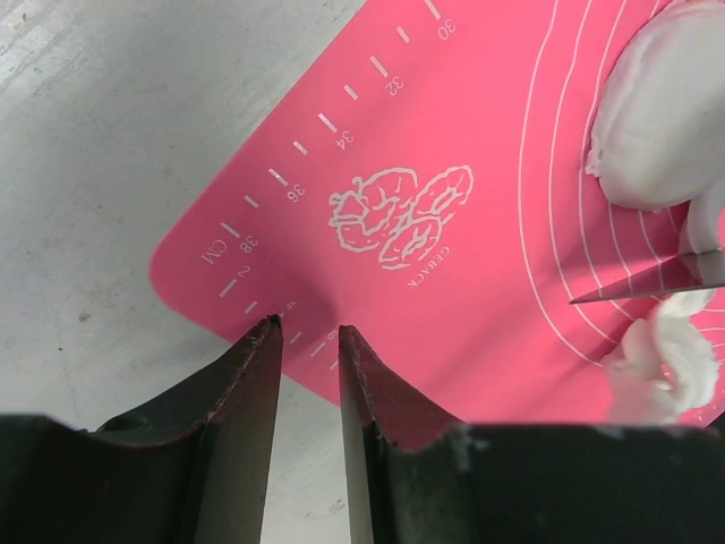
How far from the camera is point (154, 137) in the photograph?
0.372 ft

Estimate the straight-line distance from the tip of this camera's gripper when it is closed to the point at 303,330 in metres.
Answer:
0.006

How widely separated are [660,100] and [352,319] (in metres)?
0.115

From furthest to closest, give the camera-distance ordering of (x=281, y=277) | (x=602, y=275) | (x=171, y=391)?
(x=602, y=275) > (x=281, y=277) > (x=171, y=391)

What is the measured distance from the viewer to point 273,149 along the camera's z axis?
12.5 cm

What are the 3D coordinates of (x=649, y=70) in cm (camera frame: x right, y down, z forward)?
(8.4, -5.9, 15.1)

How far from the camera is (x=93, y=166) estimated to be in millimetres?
111

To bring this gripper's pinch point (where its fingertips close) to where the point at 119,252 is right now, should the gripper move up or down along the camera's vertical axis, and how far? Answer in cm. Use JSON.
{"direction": "up", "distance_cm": 2.4}

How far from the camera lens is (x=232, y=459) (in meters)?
0.079

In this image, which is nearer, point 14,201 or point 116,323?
point 14,201

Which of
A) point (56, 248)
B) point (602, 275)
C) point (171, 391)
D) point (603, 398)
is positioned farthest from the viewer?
point (603, 398)

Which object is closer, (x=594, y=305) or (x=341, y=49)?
(x=341, y=49)

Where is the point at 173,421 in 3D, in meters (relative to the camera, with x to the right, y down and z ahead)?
(-0.029, 0.023, 0.073)

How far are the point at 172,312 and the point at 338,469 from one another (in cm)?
9.8

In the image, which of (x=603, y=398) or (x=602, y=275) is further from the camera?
(x=603, y=398)

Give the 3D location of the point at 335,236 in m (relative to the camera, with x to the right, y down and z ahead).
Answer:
(-0.008, -0.010, 0.144)

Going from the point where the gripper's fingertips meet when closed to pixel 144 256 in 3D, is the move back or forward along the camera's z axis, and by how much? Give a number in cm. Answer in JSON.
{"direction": "back", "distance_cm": 2.4}

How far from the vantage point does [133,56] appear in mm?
104

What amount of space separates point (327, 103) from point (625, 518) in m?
0.114

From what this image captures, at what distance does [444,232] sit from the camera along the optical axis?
0.158 m

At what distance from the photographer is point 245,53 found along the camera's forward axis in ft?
0.371

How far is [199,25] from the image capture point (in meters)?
0.107

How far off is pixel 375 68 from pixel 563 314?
0.124 m

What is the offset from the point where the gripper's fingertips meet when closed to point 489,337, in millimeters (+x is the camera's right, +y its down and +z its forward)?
(64, 6, 40)

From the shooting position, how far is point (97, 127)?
10.8 cm

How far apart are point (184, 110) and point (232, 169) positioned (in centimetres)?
1.8

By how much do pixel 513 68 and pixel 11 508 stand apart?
0.486 feet
